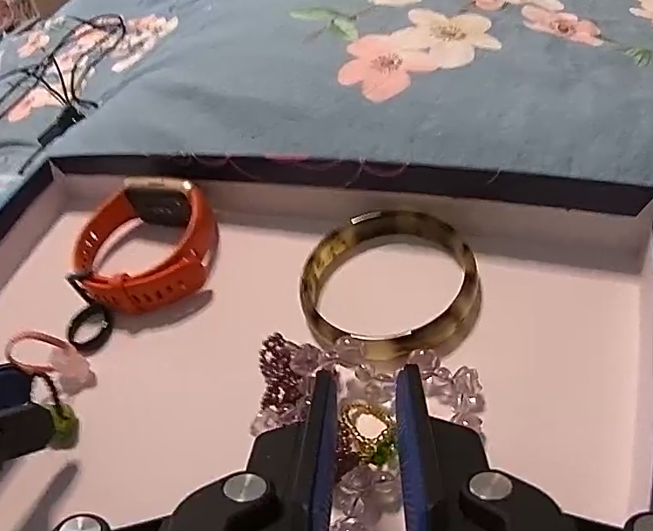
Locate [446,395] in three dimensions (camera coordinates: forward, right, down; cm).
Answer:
(15.3, 3.5, 3.9)

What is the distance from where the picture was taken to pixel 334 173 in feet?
0.663

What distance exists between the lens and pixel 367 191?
0.200 meters

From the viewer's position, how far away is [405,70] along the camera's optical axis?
399 millimetres

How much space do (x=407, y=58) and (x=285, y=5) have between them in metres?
0.175

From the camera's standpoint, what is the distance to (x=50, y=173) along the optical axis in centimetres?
26.9

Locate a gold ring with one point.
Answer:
(364, 423)

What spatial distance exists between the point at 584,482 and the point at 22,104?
2.786 feet

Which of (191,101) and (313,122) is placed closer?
(313,122)

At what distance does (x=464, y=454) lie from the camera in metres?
0.090

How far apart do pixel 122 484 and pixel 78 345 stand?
0.222ft

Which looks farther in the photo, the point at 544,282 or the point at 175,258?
the point at 175,258

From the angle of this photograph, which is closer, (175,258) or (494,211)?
(494,211)

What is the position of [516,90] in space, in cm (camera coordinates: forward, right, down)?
(36.6, 14.1, -13.1)

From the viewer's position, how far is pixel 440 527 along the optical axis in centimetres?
7.4

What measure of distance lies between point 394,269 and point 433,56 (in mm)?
280

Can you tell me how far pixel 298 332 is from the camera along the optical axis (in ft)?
0.608

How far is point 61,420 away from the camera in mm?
174
